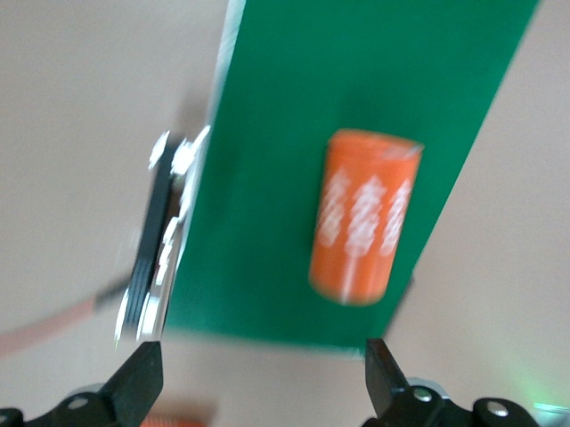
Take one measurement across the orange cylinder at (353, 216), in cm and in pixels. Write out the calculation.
Actual span ≈ 4.7 cm
Endpoints: (320, 208), (401, 228)
Apparent span = √((401 − 320)² + (228 − 208)²) = 83 px
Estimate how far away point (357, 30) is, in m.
0.167
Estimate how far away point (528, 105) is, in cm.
27.2
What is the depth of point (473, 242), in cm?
31.3
